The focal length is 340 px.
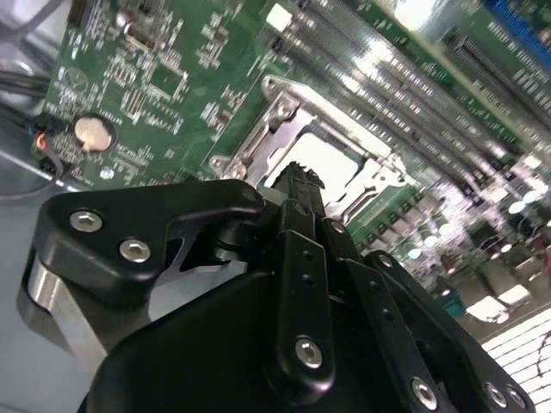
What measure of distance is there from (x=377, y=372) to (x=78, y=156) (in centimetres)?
20.2

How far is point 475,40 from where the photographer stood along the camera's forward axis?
0.159m

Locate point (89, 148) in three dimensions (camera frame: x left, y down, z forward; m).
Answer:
(0.105, -0.032, 0.193)

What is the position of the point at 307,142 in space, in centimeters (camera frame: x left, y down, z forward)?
(-1.8, -3.3, 18.3)

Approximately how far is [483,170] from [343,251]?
0.128 metres

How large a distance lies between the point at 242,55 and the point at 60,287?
136mm

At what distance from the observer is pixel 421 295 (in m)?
0.106

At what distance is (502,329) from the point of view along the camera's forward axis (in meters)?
0.222

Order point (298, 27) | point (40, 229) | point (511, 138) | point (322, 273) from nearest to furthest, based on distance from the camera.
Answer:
point (40, 229) → point (322, 273) → point (298, 27) → point (511, 138)

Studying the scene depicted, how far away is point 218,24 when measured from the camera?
0.160 m

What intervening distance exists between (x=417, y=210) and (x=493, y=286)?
75 millimetres

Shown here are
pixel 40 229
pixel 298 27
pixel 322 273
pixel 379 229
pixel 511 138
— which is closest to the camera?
pixel 40 229

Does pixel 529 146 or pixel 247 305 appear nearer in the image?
pixel 247 305

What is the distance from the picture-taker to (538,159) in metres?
0.189

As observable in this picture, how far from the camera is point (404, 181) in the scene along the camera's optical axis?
202 millimetres

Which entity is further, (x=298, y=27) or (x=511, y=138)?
(x=511, y=138)

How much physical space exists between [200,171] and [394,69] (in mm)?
120

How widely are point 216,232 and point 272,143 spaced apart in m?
0.091

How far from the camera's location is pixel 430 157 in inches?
7.50

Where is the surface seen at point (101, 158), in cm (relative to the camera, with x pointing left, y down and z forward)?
(10.3, -2.8, 20.3)

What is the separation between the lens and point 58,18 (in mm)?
173

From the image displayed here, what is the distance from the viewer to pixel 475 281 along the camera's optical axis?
228 mm

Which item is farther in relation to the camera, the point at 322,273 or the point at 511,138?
the point at 511,138
